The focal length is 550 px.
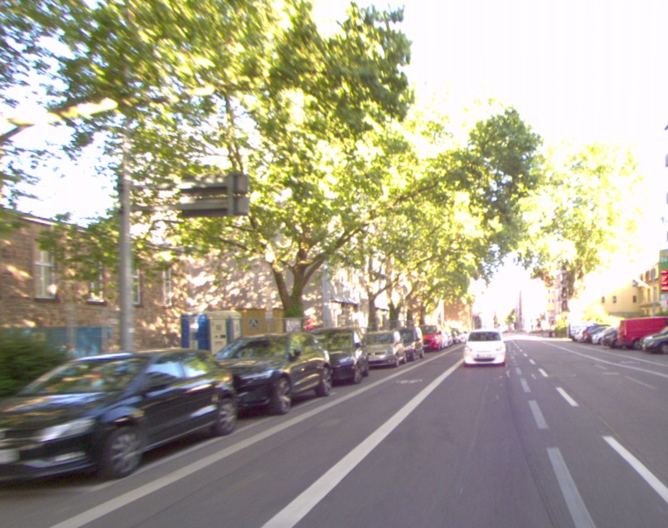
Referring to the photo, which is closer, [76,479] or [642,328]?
[76,479]

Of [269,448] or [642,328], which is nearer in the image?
[269,448]

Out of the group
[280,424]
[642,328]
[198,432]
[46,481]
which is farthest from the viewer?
[642,328]

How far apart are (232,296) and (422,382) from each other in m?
32.2

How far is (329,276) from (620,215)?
3745 centimetres

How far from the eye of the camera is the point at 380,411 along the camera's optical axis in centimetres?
1135

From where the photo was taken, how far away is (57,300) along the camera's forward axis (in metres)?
35.1

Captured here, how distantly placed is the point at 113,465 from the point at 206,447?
2.48 metres

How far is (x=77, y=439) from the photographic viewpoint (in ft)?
22.0

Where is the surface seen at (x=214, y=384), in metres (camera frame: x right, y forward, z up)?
(-1.72, 9.31, -1.92)

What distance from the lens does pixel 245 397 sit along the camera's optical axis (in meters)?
10.7

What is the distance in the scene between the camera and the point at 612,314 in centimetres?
6901

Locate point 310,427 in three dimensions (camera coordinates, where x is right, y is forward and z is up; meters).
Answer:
(-0.35, 10.13, -2.93)

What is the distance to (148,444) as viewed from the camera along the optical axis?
295 inches

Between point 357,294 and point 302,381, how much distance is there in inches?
1568

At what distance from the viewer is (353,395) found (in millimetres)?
14683

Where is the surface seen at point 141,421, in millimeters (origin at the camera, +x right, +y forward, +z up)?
(-2201, 7478, -1961)

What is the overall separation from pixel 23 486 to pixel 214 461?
7.44ft

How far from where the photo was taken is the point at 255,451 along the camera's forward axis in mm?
8475

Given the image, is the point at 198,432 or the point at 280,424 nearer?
the point at 198,432

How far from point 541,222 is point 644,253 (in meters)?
14.9

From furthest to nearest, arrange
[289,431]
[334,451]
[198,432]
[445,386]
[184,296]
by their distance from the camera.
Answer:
[184,296] > [445,386] > [289,431] > [198,432] > [334,451]

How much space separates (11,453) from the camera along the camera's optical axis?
6.48 m
